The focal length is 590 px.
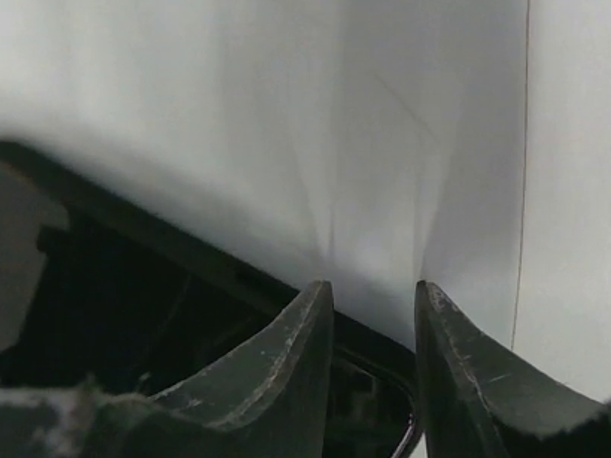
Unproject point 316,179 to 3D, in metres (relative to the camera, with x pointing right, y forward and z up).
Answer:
(0.003, 0.159, 0.014)

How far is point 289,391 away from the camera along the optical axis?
0.277 feet

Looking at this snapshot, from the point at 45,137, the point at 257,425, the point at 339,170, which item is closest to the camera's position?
the point at 257,425

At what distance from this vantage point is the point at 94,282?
18.4 cm

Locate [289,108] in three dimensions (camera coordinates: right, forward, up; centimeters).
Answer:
(-0.4, 15.5, 3.2)

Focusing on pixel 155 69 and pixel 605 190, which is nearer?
pixel 605 190

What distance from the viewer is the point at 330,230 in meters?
0.162

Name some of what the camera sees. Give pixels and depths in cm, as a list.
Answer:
- phone (43,257): 18.8 cm

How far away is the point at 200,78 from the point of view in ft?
0.529

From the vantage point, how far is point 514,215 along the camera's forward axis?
0.469 ft

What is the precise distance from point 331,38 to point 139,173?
0.071 m

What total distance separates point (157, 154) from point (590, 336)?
0.131m

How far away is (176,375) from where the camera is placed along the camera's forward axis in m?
0.184

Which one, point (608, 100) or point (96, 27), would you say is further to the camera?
point (96, 27)

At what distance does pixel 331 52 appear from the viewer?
0.481 feet

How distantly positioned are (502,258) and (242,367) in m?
0.084

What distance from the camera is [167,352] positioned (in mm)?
183

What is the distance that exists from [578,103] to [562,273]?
43 mm
